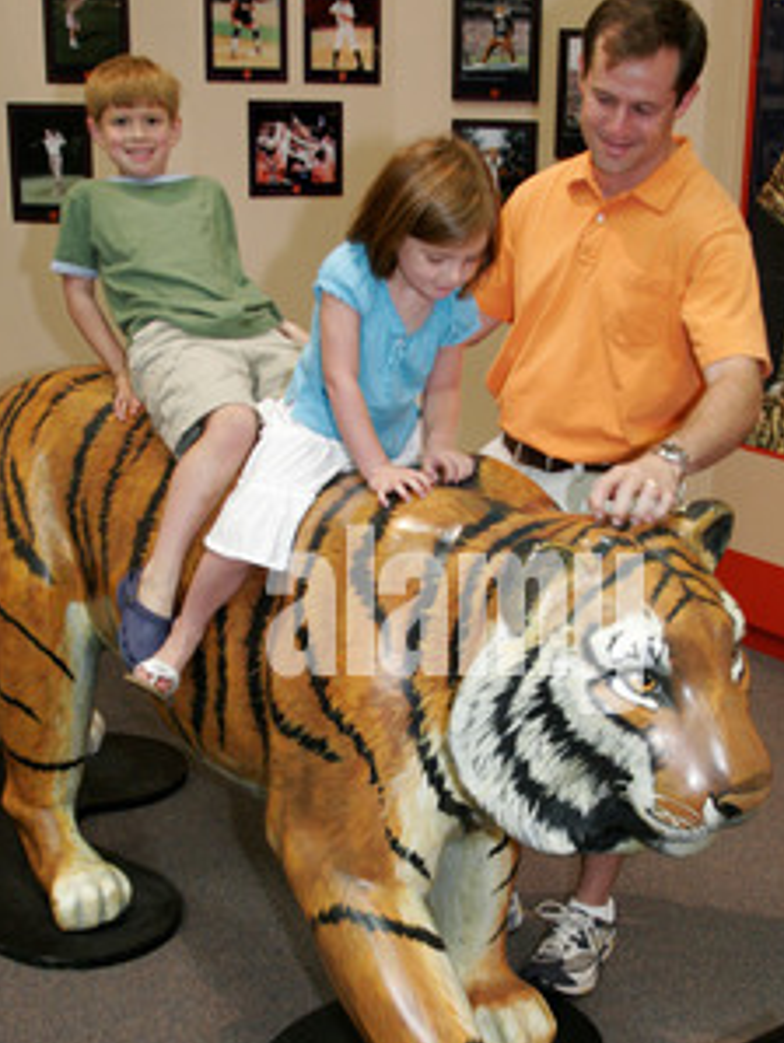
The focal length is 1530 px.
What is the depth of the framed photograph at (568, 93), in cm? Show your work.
Edge pixels: (568, 28), (568, 158)
True span: about 37.1 cm
Span in the image = 158 - 28 = 130 px
Distance from the camera = focal length * true span / span in the image = 1530 * 37.1 / 130 = 436.6 cm
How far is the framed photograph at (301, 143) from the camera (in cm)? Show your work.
Edge pixels: (295, 100), (295, 198)
True span: about 27.6 cm
Span in the image = 198 - 100 = 98 px
Distance from the camera = focal length * true span / span in the image = 1530 * 27.6 / 98 = 430.9 cm
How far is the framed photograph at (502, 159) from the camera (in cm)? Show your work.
Edge pixels: (451, 131), (538, 131)
True span: about 25.0 cm
Span in the image = 538 - 451 = 87 px
Distance from the camera = focal length * true span / span in the image = 1530 * 25.0 / 87 = 439.7 cm
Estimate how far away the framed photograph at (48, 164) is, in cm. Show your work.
Edge pixels: (48, 102), (48, 224)
True span: about 32.6 cm
Span in the image = 224 - 102 = 122 px
Distance from the camera = focal length * true span / span in the image = 1530 * 32.6 / 122 = 408.8 cm
